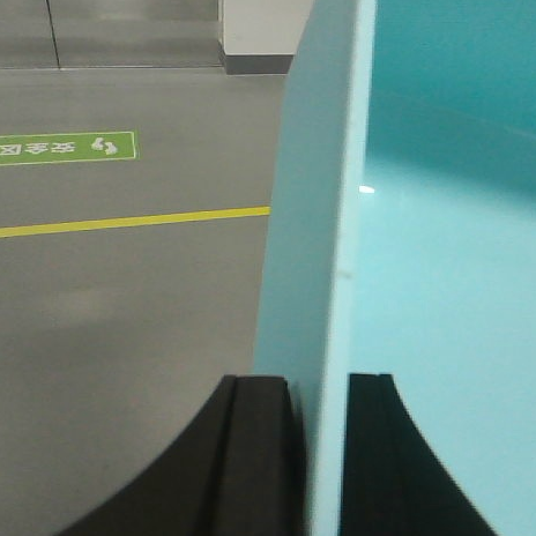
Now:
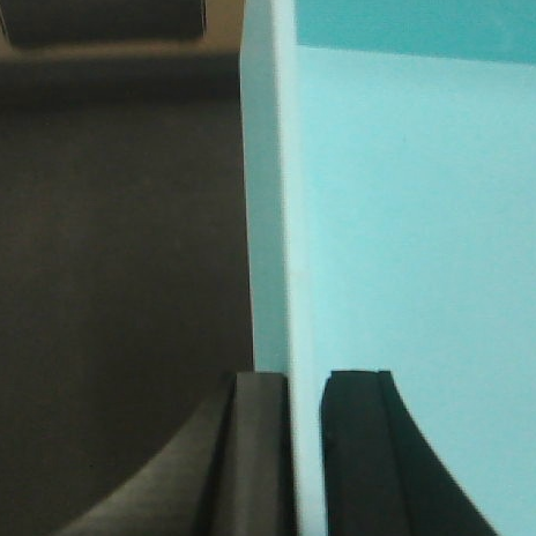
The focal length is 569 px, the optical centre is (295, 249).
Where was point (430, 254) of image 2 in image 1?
[426, 389]
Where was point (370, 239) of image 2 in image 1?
hidden
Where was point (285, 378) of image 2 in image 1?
on the gripper
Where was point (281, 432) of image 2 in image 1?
on the gripper
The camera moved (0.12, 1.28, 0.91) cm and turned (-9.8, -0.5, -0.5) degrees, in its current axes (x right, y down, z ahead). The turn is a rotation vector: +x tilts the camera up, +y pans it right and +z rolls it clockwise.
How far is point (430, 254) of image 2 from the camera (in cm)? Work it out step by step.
Match in image 1: (426, 389)
Lens distortion: small
Corrected for the turn = (426, 389) rotated by (9.8, 0.5, 0.5) degrees = (427, 290)
Parallax in y = 290 − 254 = 36 px
Pixels from centre = 290 − 249 = 41 px
Depth = (focal length × move down − pixels from centre × move ahead) ÷ parallax = (569 × 1.28 − 41 × 0.91) ÷ 36 = (728.32 − 37.31) ÷ 36 = 691.01 ÷ 36 = 19.2 cm
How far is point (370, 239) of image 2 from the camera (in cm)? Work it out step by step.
Match in image 1: hidden, so can't triangulate
Estimated depth ≈ 19.4 cm
